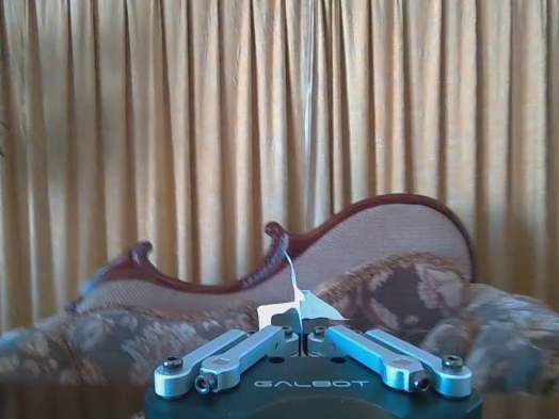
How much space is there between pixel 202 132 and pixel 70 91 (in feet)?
2.583

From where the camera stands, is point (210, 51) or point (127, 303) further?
point (210, 51)

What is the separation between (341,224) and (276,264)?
0.316m

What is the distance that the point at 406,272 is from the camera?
1415 mm

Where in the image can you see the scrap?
(299, 305)

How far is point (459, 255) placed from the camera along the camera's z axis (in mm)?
1620

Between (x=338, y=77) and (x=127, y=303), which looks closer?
(x=127, y=303)

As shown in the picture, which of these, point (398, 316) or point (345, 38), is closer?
point (398, 316)

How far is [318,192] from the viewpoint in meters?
2.237

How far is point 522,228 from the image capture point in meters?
2.195

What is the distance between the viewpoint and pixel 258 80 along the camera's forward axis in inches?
88.88

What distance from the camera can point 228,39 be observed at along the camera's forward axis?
2.273 m

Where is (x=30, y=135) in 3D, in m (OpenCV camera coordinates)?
(-1.409, -0.417, 2.354)

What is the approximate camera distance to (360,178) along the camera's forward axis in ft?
7.434

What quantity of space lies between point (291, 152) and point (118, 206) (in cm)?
101.4

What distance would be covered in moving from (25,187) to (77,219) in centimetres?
35.2

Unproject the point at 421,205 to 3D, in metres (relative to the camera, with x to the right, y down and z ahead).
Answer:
(0.570, -0.017, 1.675)

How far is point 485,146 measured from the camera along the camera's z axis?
2207mm
